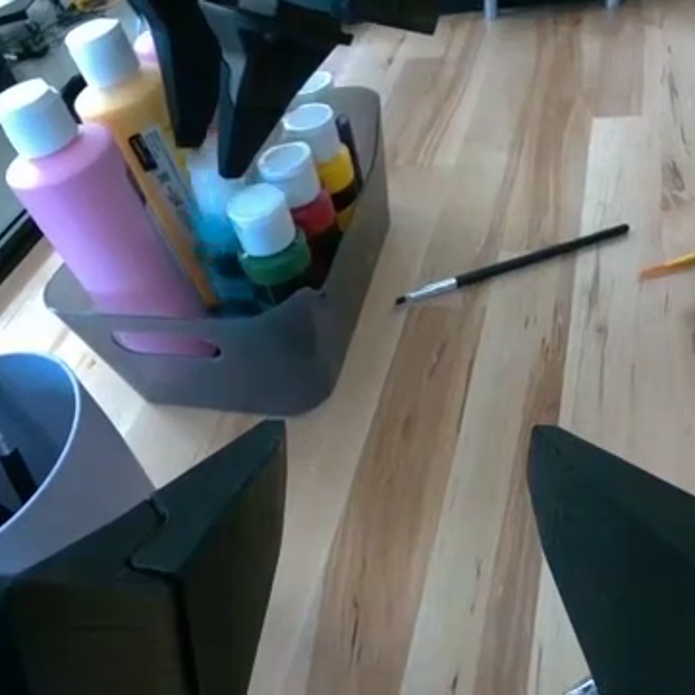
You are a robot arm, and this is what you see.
**Estimate the left/right move needed to align the gripper with the pink bottle at (68, 180). (Unit: cm)**
Left: 12.8 centimetres

**Tell me the distance from the camera to the dark grey tray at (271, 375). (Unit: cm)**
Roughly 30.0 centimetres

**Looking at the wrist feed, should the fingers be moved up or down to point at the pink bottle at (68, 180)?**
Up

**Determine if the dark grey tray at (271, 375) is positioned left of the end effector.**
Yes

**Work out how far the pink bottle at (68, 180) is from the camera's viewpoint. (Unit: cm)**
Roughly 26.0 centimetres

